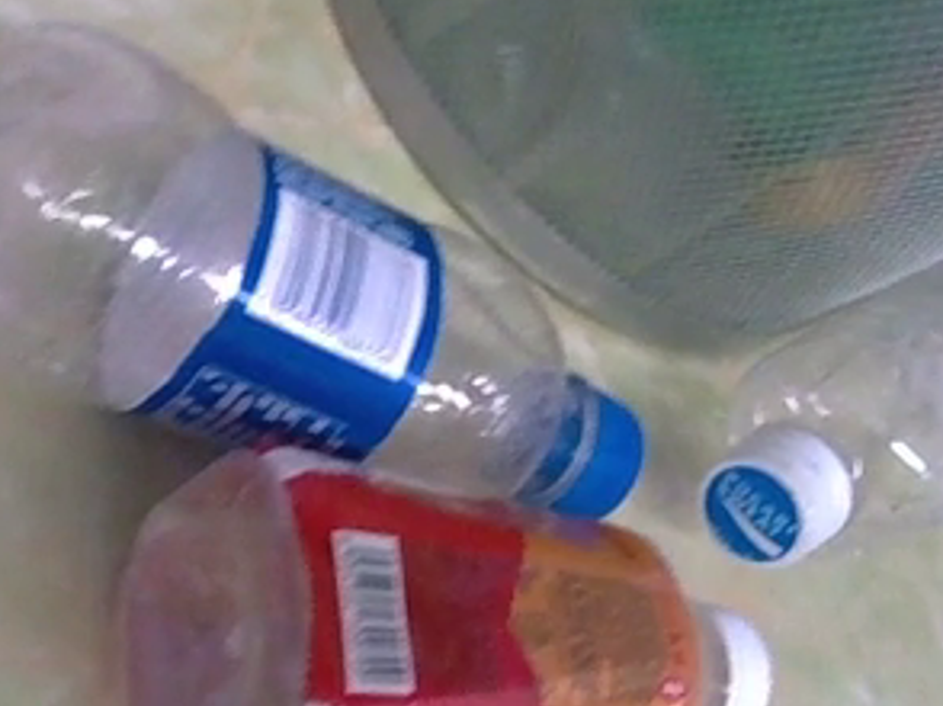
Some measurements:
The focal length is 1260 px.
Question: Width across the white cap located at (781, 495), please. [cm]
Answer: 3.4

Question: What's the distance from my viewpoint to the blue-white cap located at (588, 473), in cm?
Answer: 26.8

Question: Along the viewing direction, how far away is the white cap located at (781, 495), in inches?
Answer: 11.5

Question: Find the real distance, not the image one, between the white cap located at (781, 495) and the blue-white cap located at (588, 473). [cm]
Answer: 5.7

